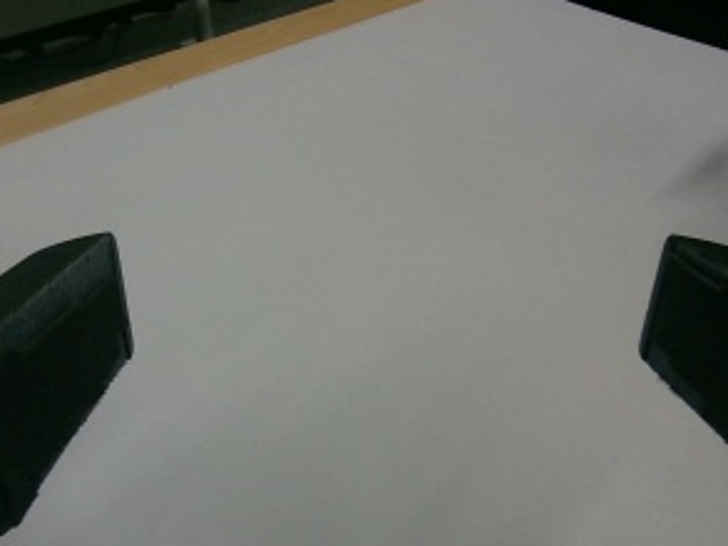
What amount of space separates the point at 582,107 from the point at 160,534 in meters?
0.394

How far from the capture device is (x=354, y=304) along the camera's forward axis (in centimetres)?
26.4

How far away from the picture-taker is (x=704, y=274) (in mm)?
78

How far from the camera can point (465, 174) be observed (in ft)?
1.138

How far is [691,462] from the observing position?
21.3 cm

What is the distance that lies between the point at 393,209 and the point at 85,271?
0.820 feet

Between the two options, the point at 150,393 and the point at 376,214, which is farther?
the point at 376,214

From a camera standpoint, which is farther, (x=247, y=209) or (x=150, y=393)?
(x=247, y=209)

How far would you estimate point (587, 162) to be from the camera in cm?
36.1

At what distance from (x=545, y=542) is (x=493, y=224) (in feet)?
0.569

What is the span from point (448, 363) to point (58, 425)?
19.1 centimetres

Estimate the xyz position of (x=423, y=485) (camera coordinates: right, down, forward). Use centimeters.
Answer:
(2.2, 7.9, 20.2)

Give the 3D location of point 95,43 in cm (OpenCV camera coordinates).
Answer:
(-98.4, -84.2, 193.5)

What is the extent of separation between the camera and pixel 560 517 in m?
0.196

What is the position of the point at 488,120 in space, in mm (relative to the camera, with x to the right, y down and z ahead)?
(90, -111, 396)

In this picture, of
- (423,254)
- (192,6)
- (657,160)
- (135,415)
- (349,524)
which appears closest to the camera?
(349,524)

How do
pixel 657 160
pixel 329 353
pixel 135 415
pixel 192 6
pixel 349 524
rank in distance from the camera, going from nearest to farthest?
1. pixel 349 524
2. pixel 135 415
3. pixel 329 353
4. pixel 657 160
5. pixel 192 6

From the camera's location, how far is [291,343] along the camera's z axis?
24.6 cm

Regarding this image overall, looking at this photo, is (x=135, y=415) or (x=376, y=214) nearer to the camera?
(x=135, y=415)

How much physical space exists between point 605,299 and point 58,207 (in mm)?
305

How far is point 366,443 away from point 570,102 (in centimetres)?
32.4

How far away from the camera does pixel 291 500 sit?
19.5cm

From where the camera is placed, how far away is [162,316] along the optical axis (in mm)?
254
